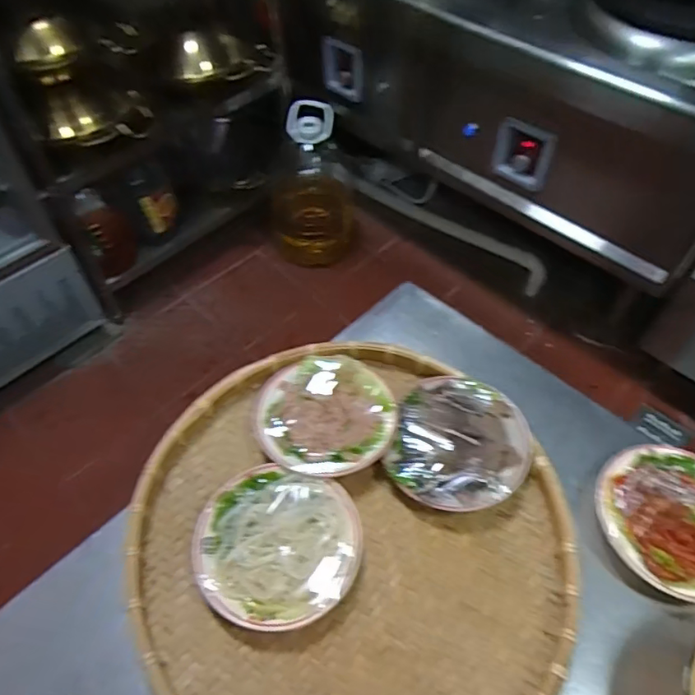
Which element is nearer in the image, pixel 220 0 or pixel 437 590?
pixel 437 590

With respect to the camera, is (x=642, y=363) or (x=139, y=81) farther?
(x=642, y=363)

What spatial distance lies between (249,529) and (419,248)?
4.054 ft

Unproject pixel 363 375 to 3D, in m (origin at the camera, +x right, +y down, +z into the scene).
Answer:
(0.018, 0.031, 0.604)

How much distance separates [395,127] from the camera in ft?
4.373

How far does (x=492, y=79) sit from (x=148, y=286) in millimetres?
932

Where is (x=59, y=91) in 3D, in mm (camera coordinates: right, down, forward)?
(-544, -484, 1018)

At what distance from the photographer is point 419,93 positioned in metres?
1.231

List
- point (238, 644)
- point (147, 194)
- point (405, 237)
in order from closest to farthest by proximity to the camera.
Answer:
1. point (238, 644)
2. point (147, 194)
3. point (405, 237)

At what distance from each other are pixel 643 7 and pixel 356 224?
2.693 feet

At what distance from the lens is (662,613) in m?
0.493

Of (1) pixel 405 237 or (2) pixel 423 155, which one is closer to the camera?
(2) pixel 423 155

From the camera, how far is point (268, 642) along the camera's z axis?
47.1cm

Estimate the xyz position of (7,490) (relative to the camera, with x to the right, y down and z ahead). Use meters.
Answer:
(-0.673, 0.283, 1.067)

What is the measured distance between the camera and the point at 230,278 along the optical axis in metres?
1.463

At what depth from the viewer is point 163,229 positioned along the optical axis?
1.309 m

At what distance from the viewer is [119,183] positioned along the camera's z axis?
3.839ft

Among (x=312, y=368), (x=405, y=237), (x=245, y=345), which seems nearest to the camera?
(x=312, y=368)

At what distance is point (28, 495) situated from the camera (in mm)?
1100

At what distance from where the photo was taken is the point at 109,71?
3.484 ft

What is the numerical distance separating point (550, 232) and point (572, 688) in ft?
3.368

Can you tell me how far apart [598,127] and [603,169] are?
0.090 metres

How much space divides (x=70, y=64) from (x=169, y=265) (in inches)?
19.22
